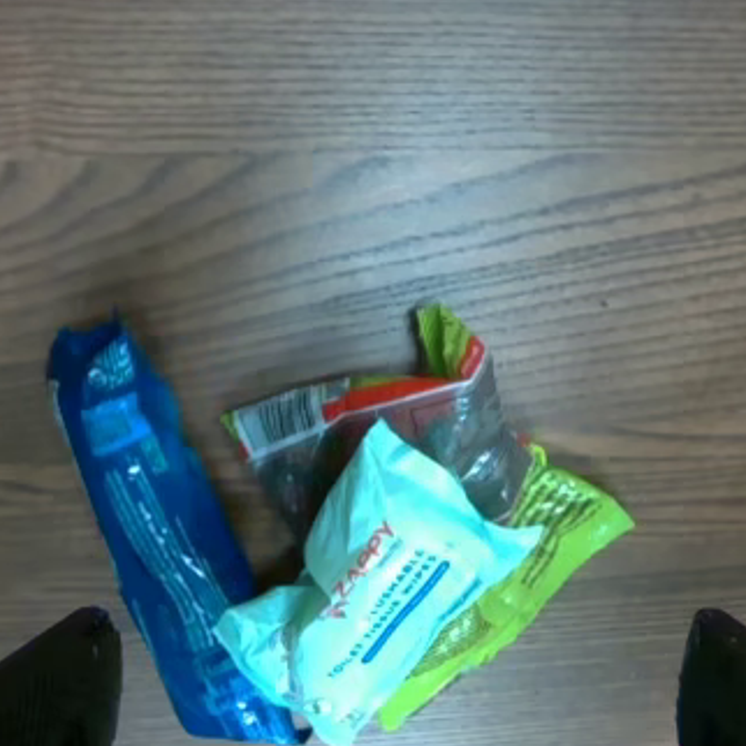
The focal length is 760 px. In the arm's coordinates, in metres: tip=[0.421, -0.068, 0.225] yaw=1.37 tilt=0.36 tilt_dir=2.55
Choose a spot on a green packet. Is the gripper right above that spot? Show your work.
Green packet: pixel (297, 432)
Spot straight below the gripper: (313, 406)
Offset right in the picture ~ -0.006 m
Offset up in the picture ~ -0.009 m
Picture right, in the arm's axes = (cos(yaw), sin(yaw)) = (cos(1.37), sin(1.37)) = (0.199, 0.980)
Picture up, in the arm's axes = (-sin(yaw), cos(yaw)) = (-0.980, 0.199)
Move = offset right * picture right + offset up * picture up = -0.006 * (0.199, 0.980) + (-0.009) * (-0.980, 0.199) = (0.008, -0.008) m
Goal = tip + move = (0.421, -0.068) + (0.008, -0.008) = (0.429, -0.076) m
Distance to move = sqrt(0.008**2 + (-0.008)**2) = 0.011 m
Lined up (within 0.02 m)? 0.011 < 0.02, so yes
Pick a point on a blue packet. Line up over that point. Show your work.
Blue packet: pixel (184, 571)
Spot straight below the gripper: (313, 406)
Offset right in the picture ~ -0.051 m
Offset up in the picture ~ -0.062 m
Picture right, in the arm's axes = (cos(yaw), sin(yaw)) = (cos(1.37), sin(1.37)) = (0.199, 0.980)
Picture up, in the arm's axes = (-sin(yaw), cos(yaw)) = (-0.980, 0.199)
Move = offset right * picture right + offset up * picture up = -0.051 * (0.199, 0.980) + (-0.062) * (-0.980, 0.199) = (0.051, -0.062) m
Goal = tip + move = (0.421, -0.068) + (0.051, -0.062) = (0.472, -0.130) m
Distance to move = sqrt(0.051**2 + (-0.062)**2) = 0.080 m
Lined up before moving (within 0.02 m)? 0.080 >= 0.02, so no
